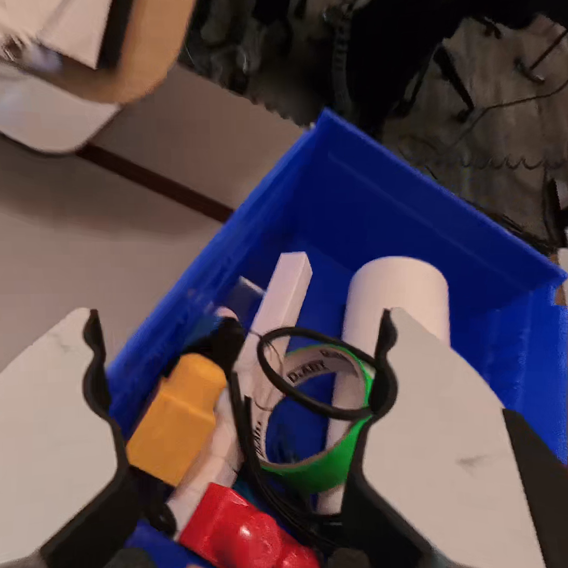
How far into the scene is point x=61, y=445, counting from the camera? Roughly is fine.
around 3 inches
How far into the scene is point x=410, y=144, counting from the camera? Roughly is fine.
around 79 inches
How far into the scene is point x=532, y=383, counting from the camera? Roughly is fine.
around 11 inches
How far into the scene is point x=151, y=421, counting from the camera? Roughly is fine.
around 7 inches
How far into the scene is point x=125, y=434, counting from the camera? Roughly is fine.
around 8 inches
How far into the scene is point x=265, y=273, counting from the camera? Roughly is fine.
around 14 inches
